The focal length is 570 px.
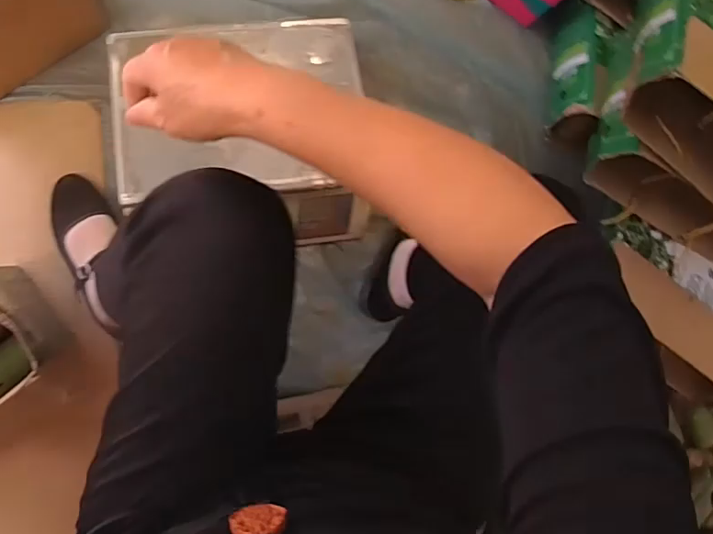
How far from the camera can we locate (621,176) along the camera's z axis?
0.756 m

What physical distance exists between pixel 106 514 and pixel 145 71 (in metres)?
0.361

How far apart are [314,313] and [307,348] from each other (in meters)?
0.051

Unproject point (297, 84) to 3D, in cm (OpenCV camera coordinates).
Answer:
(-3.1, -10.4, 31.1)

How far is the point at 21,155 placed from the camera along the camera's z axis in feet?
2.233

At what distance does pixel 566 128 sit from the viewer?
0.889 m

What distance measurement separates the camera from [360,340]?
0.826 metres

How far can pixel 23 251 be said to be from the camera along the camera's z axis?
0.685 meters

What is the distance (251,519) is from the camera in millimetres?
326

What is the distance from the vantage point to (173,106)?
12.52 inches

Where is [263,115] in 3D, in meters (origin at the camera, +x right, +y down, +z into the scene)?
(-0.050, -0.083, 0.301)

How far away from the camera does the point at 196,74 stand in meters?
0.312

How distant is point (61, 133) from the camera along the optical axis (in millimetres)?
694

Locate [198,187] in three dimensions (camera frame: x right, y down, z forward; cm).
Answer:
(-11.0, -5.5, 38.0)
